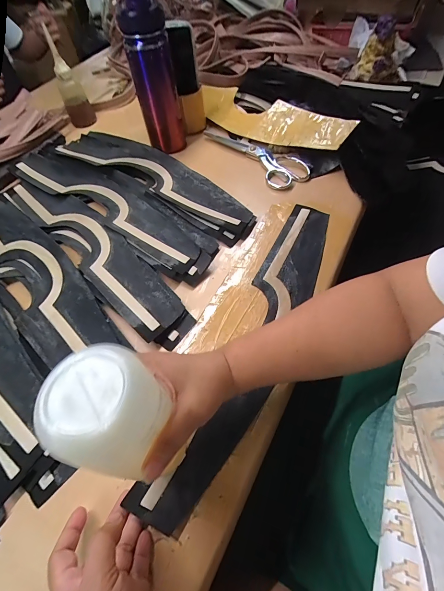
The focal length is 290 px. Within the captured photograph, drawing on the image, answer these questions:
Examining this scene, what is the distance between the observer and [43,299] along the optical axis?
40.1cm

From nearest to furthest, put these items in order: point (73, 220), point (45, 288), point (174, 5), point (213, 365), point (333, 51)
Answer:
point (213, 365) < point (45, 288) < point (73, 220) < point (333, 51) < point (174, 5)

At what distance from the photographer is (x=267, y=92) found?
1.946 ft

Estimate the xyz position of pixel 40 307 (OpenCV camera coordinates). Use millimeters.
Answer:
(-243, 16, 394)

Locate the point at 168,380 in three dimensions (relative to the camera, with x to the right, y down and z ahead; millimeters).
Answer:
(-40, 64, 219)

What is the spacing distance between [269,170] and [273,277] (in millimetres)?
232

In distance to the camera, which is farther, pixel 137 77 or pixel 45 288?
pixel 137 77

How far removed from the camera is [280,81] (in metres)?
0.575

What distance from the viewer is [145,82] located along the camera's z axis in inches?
19.49

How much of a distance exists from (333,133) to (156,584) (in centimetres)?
61.4

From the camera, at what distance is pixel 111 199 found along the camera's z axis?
0.506 metres

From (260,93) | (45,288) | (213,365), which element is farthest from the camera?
(260,93)

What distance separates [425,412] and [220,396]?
0.444 feet

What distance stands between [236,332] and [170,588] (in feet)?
0.787

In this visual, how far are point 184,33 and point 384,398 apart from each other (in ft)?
2.051

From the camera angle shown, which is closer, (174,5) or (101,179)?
(101,179)

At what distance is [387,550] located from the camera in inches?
7.06

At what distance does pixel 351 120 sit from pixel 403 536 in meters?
0.526

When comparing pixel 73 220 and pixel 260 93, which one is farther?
pixel 260 93

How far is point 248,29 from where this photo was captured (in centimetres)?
74.5

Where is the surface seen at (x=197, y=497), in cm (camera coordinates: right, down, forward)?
(-2.3, 19.1, 27.7)

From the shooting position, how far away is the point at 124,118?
0.762 m

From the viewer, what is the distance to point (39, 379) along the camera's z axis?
34.1 cm
